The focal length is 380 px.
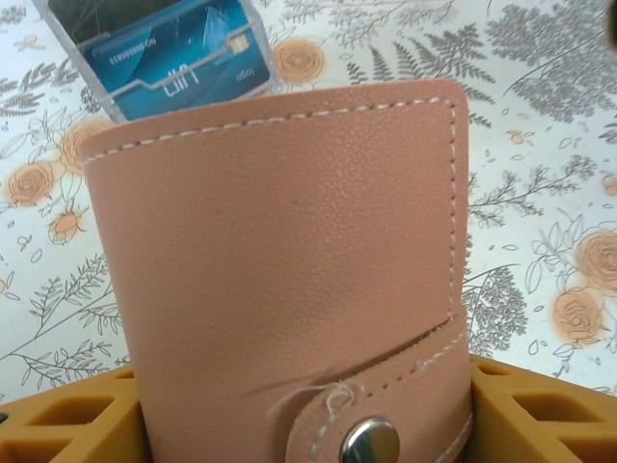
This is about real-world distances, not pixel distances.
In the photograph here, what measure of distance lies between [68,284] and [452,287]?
217 millimetres

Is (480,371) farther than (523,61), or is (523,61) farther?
(523,61)

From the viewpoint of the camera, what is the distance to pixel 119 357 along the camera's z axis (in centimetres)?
20.1

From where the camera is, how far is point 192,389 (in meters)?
0.057

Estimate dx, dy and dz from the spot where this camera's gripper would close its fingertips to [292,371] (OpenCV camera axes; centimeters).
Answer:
(-0.4, -1.5, -3.9)

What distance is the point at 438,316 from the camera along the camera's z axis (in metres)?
0.065

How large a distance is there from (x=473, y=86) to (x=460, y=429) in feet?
0.828

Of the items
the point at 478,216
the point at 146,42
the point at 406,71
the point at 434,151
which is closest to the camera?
the point at 434,151

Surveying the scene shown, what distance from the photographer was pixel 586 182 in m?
0.240

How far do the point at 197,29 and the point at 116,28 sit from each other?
45 mm

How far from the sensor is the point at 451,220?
0.064 metres

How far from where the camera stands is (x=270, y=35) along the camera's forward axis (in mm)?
275

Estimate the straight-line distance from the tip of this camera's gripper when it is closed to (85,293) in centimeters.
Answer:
17.2

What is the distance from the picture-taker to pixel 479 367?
81mm

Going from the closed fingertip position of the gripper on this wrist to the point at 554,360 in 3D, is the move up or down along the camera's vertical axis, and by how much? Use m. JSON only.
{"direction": "down", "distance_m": 0.035}

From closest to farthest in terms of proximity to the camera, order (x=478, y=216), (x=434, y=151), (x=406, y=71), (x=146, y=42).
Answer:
(x=434, y=151), (x=146, y=42), (x=478, y=216), (x=406, y=71)

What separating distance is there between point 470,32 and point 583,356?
23.0 centimetres

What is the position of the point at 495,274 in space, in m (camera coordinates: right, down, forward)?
(0.111, 0.025, 0.219)

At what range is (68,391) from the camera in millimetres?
73

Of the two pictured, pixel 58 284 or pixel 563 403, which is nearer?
pixel 563 403

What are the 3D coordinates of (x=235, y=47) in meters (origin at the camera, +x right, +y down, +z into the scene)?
(-0.042, -0.112, 0.230)

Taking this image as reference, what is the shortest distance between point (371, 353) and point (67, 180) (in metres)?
0.241

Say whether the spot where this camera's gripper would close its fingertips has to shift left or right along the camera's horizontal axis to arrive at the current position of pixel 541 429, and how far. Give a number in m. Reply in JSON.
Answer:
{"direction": "right", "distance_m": 0.035}

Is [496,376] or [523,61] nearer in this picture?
[496,376]

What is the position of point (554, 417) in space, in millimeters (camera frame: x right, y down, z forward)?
(47, 35, 70)

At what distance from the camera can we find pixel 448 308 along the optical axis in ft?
0.220

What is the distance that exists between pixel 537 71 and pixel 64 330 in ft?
1.139
